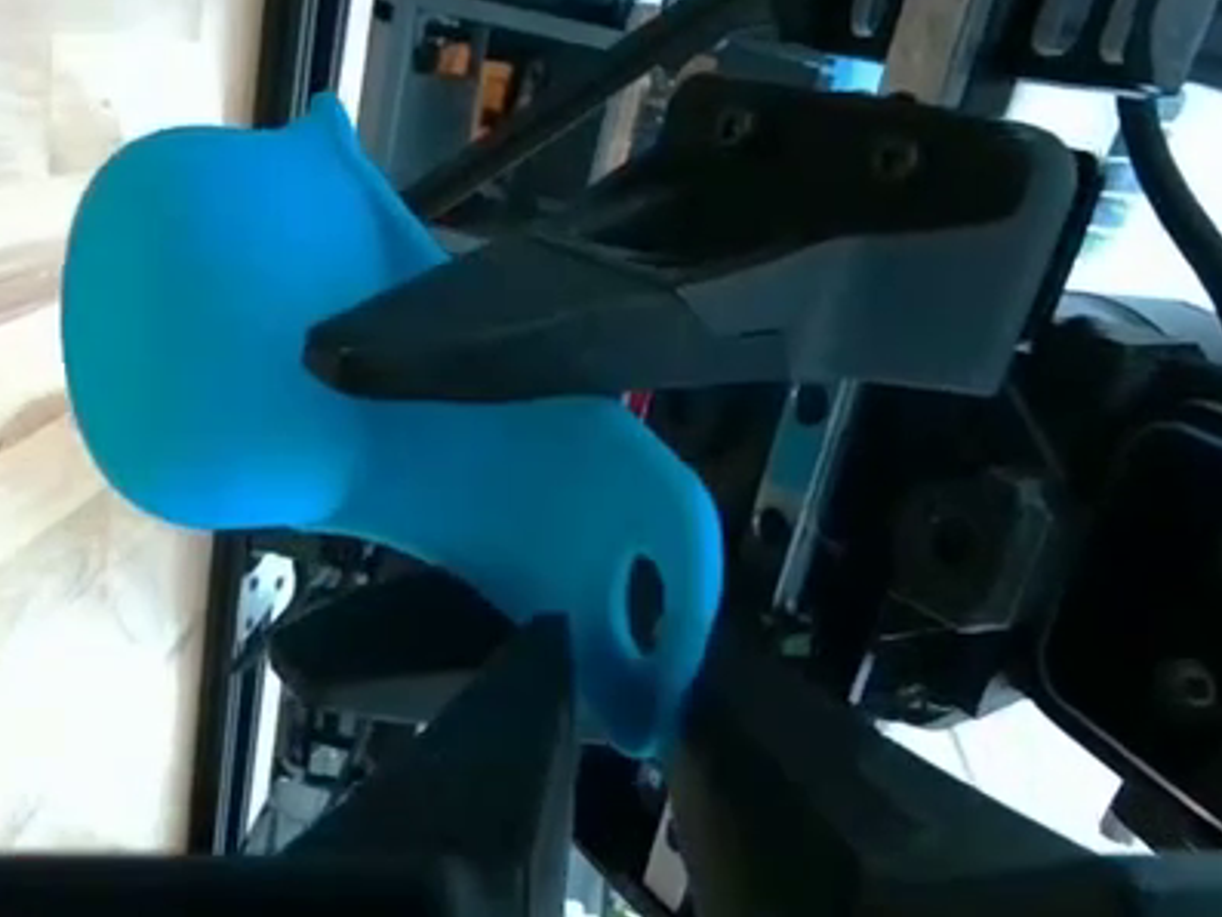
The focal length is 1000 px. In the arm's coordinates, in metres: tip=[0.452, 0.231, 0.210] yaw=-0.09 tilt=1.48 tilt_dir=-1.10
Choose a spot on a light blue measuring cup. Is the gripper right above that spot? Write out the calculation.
Light blue measuring cup: pixel (217, 321)
Spot straight below the gripper: left of the image
Offset right in the image ≈ 0.030 m
Offset up in the image ≈ 0.001 m
Image right, in the arm's axes = (cos(yaw), sin(yaw)) = (cos(-0.09), sin(-0.09)) = (0.996, -0.090)
Image up, in the arm's axes = (-sin(yaw), cos(yaw)) = (0.090, 0.996)
Move = offset right × image right + offset up × image up = 0.030 × (0.996, -0.090) + 0.001 × (0.090, 0.996) = (0.030, -0.002) m
Goal = tip + move = (0.452, 0.231) + (0.030, -0.002) = (0.482, 0.229) m
Length of the move = √(0.030² + (-0.002)²) = 0.030 m
Lined up (within 0.02 m)? 0.030 ≥ 0.02, so no
